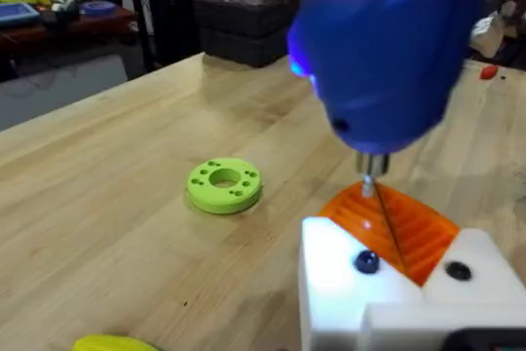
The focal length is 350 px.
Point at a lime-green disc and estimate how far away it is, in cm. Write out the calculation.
Pixel: (223, 185)
Opposite edges: (186, 186), (261, 186)
Span in pixels = 261 - 186 = 75 px
Physical span ≈ 8.8 cm
Depth = focal length × physical span / span in pixels = 350 × 8.8 / 75 = 41.1 cm
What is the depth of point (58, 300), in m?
0.315
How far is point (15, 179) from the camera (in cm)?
44.2
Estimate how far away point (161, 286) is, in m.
0.331
